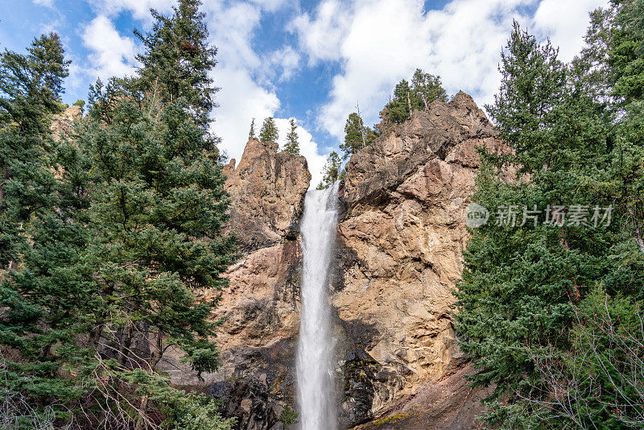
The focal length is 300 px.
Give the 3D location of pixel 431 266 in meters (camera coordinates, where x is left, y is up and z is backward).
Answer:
(-6.58, -3.11, -17.75)

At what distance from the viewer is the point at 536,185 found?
27.8ft

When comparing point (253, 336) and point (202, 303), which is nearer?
point (202, 303)

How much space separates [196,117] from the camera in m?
16.0

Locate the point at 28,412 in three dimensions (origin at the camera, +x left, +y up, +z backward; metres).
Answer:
(6.54, -4.41, -6.61)

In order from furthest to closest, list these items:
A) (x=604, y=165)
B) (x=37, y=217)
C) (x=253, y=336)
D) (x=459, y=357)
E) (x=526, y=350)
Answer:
(x=253, y=336) > (x=459, y=357) > (x=37, y=217) > (x=604, y=165) > (x=526, y=350)

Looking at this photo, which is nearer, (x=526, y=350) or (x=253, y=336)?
(x=526, y=350)

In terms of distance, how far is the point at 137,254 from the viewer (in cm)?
790

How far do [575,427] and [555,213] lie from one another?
4.99 m

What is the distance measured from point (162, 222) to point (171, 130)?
3.12 m

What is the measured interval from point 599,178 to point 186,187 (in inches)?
435

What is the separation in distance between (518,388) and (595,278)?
343 centimetres

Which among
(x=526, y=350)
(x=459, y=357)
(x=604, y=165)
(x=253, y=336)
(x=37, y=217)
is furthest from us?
(x=253, y=336)

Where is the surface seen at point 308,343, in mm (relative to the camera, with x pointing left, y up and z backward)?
(849, -8204, -18953)

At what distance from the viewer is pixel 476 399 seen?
12.8 meters

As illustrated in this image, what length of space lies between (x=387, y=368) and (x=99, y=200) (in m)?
15.4

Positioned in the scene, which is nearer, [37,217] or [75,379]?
[75,379]

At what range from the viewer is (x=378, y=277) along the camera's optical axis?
1930 centimetres

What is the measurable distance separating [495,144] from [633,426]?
18909 mm

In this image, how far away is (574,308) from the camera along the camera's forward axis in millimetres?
6422

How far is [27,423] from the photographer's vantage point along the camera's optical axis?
5500 millimetres

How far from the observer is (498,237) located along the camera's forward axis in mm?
9828

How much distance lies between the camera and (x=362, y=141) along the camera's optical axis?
34.6 meters
